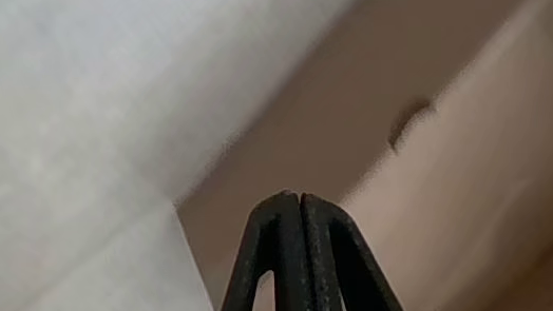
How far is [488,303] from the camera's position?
0.580m

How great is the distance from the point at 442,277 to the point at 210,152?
0.755ft

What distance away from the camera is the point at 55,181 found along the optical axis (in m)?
0.408

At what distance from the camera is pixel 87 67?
381 millimetres

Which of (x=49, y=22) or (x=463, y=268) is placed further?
(x=463, y=268)

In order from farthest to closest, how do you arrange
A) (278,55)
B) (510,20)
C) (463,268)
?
(463,268), (278,55), (510,20)

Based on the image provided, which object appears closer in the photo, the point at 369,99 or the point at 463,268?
the point at 369,99

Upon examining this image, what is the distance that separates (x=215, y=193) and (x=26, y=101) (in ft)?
0.393

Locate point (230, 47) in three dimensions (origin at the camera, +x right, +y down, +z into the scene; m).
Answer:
(-0.027, -0.060, 0.404)

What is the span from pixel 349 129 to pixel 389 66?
3.6cm

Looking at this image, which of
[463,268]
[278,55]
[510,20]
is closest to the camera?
[510,20]

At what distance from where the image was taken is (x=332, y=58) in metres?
0.399

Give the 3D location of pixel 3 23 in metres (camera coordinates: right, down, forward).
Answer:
(-0.140, -0.067, 0.356)

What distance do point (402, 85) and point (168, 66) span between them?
0.134 m

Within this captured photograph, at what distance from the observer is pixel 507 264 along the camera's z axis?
1.849 feet

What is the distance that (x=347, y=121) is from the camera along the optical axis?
1.191 ft

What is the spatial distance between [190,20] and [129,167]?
96 millimetres

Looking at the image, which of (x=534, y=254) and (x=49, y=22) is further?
(x=534, y=254)

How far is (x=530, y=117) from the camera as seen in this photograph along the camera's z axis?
0.495m

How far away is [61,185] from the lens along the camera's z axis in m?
0.410

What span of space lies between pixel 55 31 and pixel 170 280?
0.190 metres

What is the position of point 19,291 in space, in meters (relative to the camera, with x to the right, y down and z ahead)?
(-0.169, 0.089, 0.437)

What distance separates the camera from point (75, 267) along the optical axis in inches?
17.37
